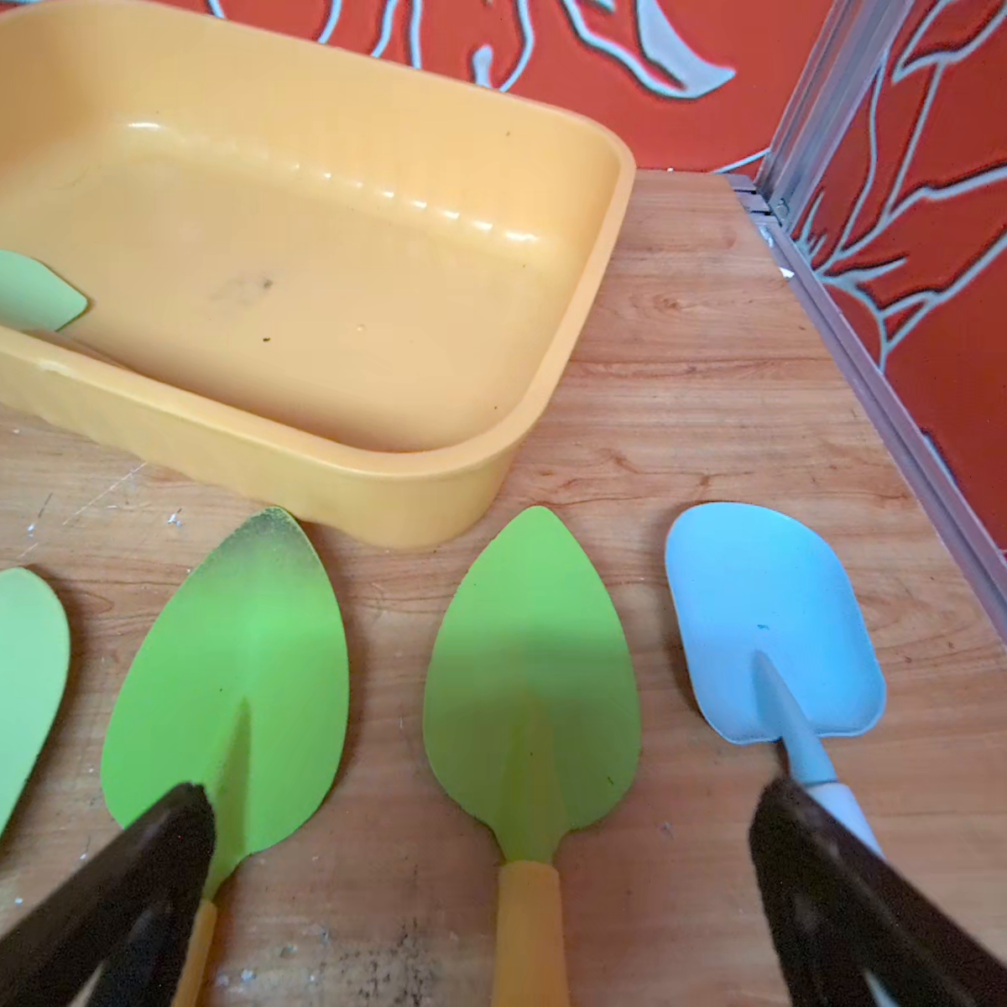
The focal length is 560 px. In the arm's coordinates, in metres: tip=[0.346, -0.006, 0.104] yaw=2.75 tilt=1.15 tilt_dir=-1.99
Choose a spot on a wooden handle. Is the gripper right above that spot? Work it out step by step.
Wooden handle: at (530, 956)
Going straight down, the gripper lands at: (464, 885)
Gap right in the picture ~ 0.017 m
Gap up in the picture ~ -0.015 m
Picture right, in the arm's axes = (cos(yaw), sin(yaw)) = (cos(2.75), sin(2.75)) = (-0.924, 0.382)
Picture up, in the arm's axes = (-sin(yaw), cos(yaw)) = (-0.382, -0.924)
Move = gap right * picture right + gap up * picture up = 0.017 * (-0.924, 0.382) + (-0.015) * (-0.382, -0.924) = (-0.010, 0.020) m
Target = tip + move = (0.346, -0.006) + (-0.010, 0.020) = (0.336, 0.014) m
Length of the move = sqrt((-0.010)**2 + 0.020**2) = 0.022 m
Lined up (within 0.02 m)? 0.022 >= 0.02, so no
